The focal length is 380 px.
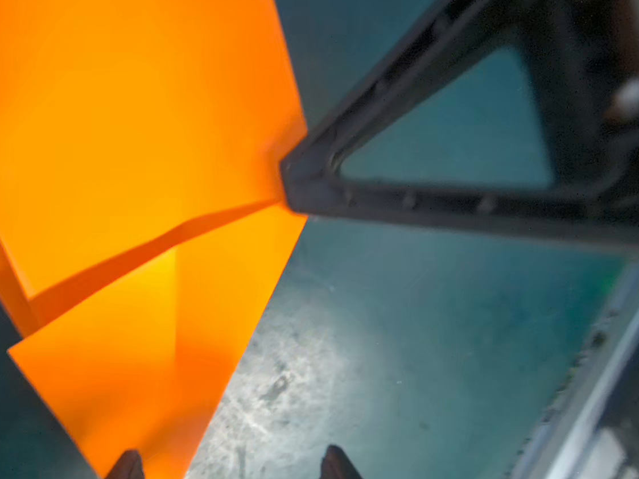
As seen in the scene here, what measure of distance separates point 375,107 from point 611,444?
277 millimetres

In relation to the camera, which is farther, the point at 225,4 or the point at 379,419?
the point at 379,419

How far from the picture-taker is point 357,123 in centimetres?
10.0

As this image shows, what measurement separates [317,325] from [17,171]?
0.136 metres

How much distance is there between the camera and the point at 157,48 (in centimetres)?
9.5

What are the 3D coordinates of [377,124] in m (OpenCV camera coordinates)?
(0.014, -0.028, 0.104)

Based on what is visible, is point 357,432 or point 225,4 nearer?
point 225,4

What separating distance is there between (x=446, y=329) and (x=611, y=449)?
0.138m

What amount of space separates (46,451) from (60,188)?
0.097m

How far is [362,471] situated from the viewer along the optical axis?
0.186 meters

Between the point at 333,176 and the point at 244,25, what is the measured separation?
0.050m

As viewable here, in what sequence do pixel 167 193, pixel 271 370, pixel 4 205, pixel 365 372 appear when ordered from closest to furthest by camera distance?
pixel 4 205 → pixel 167 193 → pixel 271 370 → pixel 365 372

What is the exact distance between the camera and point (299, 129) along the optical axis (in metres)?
0.122

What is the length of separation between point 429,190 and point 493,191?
0.013 metres

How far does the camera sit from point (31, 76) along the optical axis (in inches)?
3.06

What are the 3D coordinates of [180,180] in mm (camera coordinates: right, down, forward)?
(-39, -15, 101)

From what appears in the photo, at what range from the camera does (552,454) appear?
251 mm

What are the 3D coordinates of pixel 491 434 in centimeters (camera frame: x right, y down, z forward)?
(8.7, 9.6, 22.9)

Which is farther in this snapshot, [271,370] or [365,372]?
[365,372]

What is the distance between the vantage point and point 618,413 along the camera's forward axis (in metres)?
0.276

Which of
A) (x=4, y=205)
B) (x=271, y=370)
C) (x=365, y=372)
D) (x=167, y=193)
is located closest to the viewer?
(x=4, y=205)

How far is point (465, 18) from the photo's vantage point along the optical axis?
86 millimetres

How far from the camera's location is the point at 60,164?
0.083m
